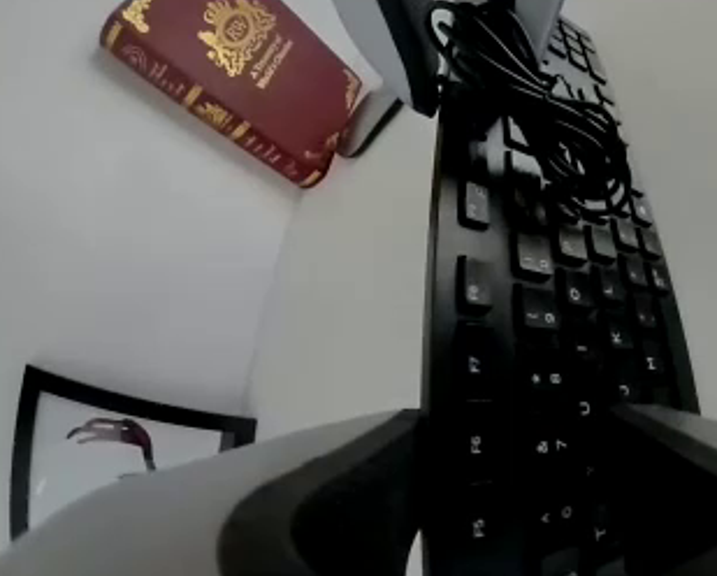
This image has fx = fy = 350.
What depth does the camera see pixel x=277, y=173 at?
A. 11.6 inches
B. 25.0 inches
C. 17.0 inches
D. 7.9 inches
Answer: C. 17.0 inches
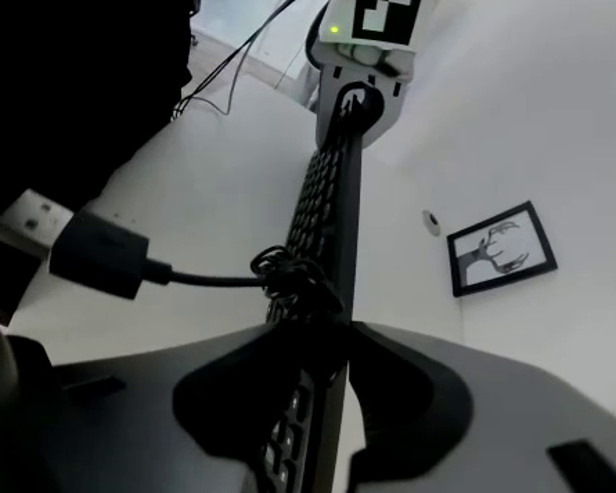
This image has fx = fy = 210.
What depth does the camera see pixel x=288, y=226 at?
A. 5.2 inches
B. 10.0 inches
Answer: B. 10.0 inches
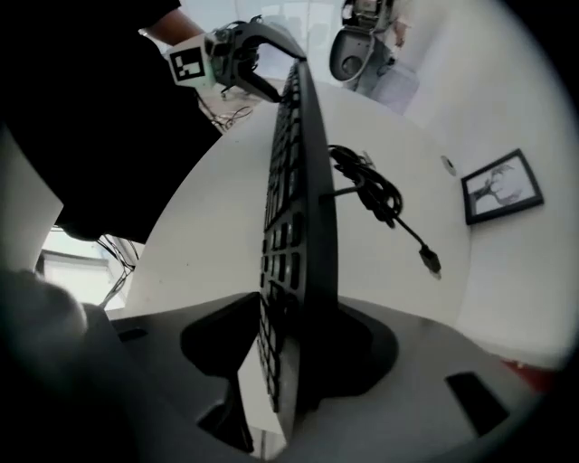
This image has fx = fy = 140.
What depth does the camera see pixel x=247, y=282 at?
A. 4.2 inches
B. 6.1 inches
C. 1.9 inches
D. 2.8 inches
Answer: B. 6.1 inches
